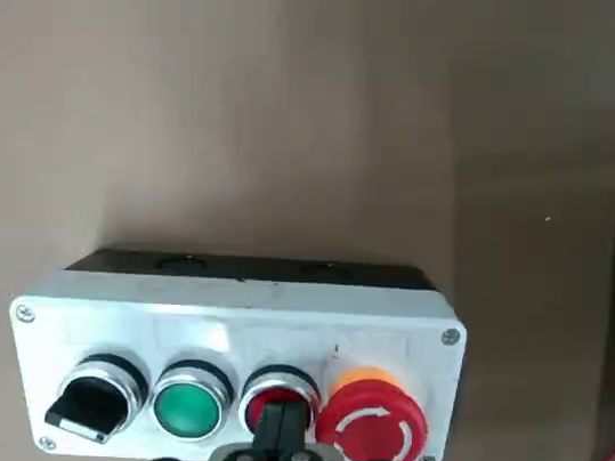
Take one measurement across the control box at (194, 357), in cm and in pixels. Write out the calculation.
Real span ≈ 16.9 cm
Endpoints: (16, 347), (459, 373)
Span in pixels = √((459 - 16)² + (373 - 347)²) = 444 px
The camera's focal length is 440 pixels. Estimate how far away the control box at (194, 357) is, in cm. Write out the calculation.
Distance from the camera = focal length · real span / span in pixels = 440 · 16.9 / 444 = 16.7 cm
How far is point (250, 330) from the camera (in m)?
0.16
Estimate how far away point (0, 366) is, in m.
0.24
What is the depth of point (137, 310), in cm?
16.1
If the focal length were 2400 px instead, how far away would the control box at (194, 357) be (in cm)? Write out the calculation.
Distance from the camera = focal length · real span / span in pixels = 2400 · 16.9 / 444 = 91.4 cm
